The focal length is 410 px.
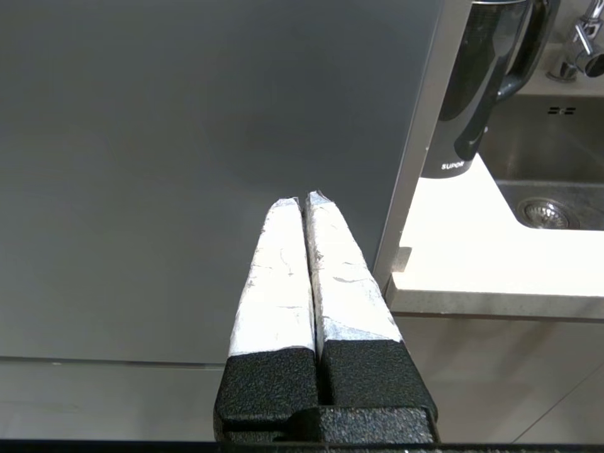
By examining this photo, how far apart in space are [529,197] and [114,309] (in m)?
0.87

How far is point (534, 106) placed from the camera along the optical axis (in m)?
0.83

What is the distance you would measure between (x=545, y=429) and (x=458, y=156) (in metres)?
0.51

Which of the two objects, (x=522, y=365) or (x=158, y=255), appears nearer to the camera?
(x=158, y=255)

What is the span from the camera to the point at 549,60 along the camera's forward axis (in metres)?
0.83

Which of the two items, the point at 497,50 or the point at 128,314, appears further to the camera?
the point at 497,50

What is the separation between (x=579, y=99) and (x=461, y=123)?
1.483ft

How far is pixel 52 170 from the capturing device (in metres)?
0.26

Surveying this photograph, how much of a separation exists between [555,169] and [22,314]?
1.01 m

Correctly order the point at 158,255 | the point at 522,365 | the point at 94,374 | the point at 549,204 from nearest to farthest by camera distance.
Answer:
the point at 158,255, the point at 94,374, the point at 522,365, the point at 549,204

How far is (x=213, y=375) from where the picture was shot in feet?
1.42

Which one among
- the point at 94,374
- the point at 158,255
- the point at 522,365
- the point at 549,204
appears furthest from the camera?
the point at 549,204

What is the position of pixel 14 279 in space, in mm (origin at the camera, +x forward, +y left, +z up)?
(322, 244, -45)

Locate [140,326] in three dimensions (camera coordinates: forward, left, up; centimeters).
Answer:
(37.0, 15.2, -9.5)

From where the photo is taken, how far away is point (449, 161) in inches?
22.34

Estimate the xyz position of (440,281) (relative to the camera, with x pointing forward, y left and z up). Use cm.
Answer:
(44.4, -14.4, -5.8)

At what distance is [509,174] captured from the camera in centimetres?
94.0

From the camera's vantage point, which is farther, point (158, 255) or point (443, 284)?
point (443, 284)

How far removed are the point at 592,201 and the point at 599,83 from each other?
0.24 metres

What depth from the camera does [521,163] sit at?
921mm

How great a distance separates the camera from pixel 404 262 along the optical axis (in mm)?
433

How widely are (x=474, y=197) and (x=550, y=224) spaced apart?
1.392 ft

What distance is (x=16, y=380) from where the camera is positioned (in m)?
0.42
